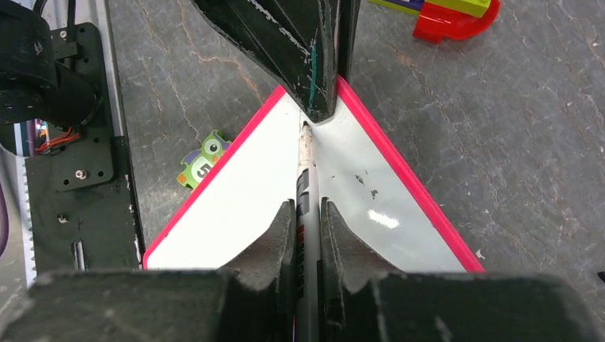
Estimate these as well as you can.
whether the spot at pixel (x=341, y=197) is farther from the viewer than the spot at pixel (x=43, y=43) no
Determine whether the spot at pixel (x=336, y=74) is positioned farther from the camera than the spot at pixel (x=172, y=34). no
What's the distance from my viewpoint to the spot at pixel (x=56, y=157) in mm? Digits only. 396
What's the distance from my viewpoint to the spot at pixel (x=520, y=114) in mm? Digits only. 374
